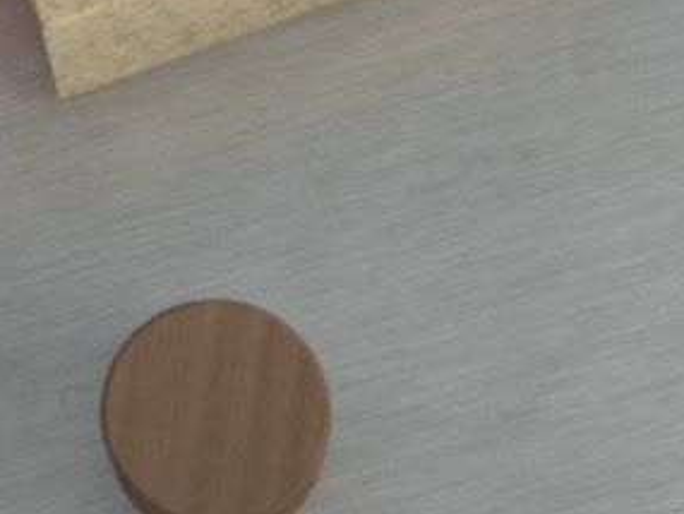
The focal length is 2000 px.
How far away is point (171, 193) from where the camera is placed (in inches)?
18.48

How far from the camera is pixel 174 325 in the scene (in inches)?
16.78

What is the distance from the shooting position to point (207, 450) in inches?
16.55

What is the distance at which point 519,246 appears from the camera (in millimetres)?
471

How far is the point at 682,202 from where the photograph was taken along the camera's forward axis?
1.560 feet

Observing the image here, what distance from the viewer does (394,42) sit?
0.48 m
